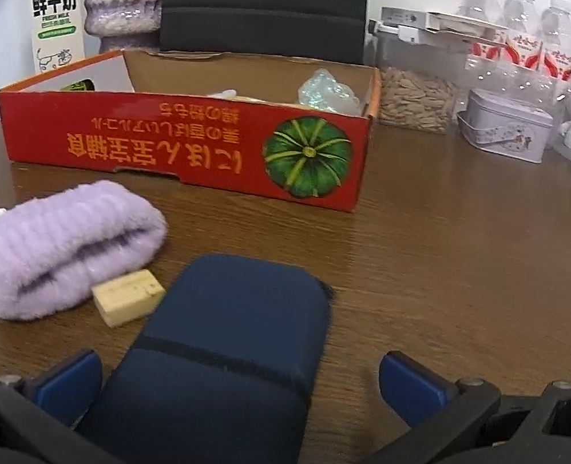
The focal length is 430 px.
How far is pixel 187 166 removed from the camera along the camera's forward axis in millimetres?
306

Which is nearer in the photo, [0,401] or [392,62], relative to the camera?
[0,401]

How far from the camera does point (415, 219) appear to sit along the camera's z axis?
303 millimetres

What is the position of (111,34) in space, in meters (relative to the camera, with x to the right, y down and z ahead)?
(-0.219, -0.262, 0.477)

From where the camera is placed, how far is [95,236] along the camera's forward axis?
190 millimetres

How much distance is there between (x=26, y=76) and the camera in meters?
0.651

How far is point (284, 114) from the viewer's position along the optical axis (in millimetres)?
269

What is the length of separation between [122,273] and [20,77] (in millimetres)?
686

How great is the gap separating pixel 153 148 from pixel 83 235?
0.442 feet

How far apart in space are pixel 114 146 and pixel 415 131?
34.5 centimetres

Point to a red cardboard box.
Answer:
(184,139)

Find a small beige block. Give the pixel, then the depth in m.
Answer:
[128, 297], 0.186 m

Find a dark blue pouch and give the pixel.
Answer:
[230, 357]

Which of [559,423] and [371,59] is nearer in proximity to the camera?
[559,423]

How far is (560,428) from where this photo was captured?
2.88 inches

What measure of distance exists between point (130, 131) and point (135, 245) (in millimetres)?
126

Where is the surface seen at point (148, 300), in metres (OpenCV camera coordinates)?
(-0.064, 0.032, 0.191)

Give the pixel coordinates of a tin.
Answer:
[507,125]

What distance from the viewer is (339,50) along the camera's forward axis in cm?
46.0

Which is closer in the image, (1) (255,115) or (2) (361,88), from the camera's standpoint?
(1) (255,115)

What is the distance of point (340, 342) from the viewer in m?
0.193

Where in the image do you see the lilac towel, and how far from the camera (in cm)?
(64, 245), 17.7 cm
